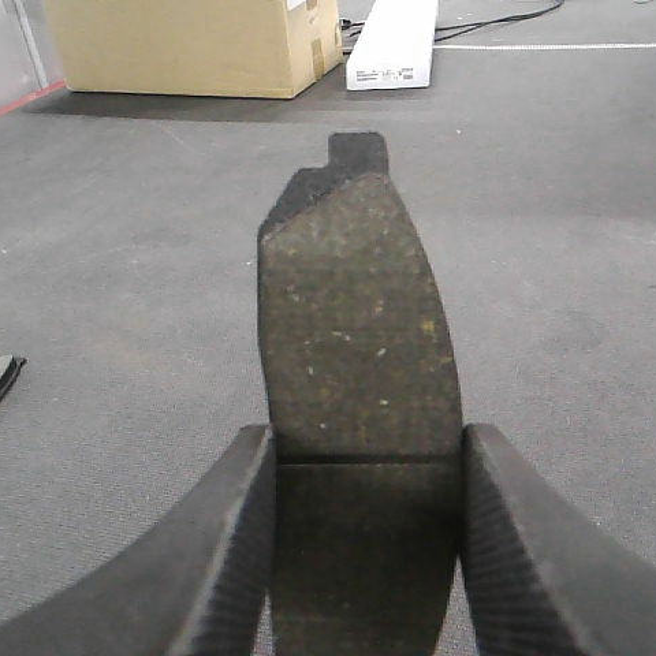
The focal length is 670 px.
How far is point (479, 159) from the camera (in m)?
0.86
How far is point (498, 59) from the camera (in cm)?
126.5
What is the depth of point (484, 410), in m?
0.47
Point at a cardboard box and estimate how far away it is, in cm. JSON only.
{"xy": [254, 48], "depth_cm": 111.1}
